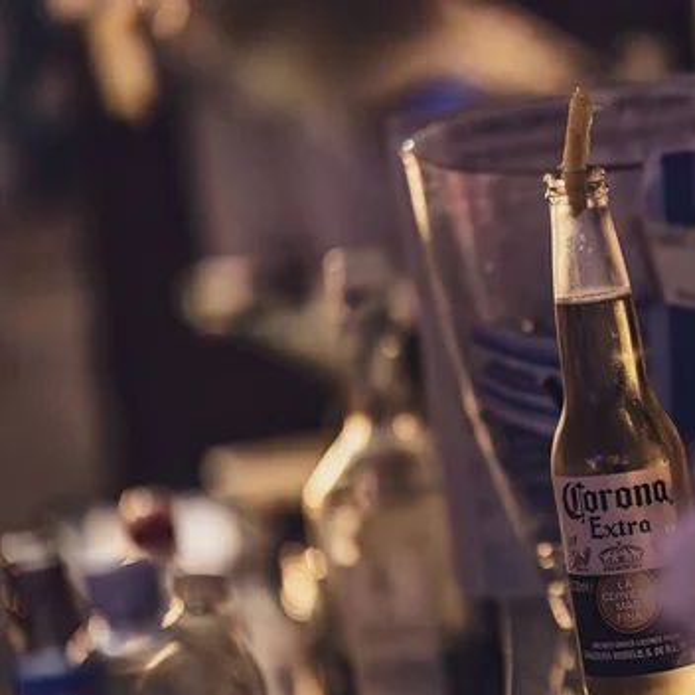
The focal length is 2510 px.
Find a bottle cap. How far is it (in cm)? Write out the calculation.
Pixel: (127, 593)
Opposite edges: (87, 591), (162, 597)
Span in pixels = sqrt((162 - 87)^2 + (597 - 591)^2) = 75 px
Actual span ≈ 3.8 cm
Depth = focal length * actual span / span in pixels = 2510 * 3.8 / 75 = 127.2 cm
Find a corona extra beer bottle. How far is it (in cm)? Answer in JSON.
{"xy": [613, 464], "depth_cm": 98.1}
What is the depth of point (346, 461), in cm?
170.3
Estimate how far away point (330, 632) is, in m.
1.689
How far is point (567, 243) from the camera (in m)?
1.000
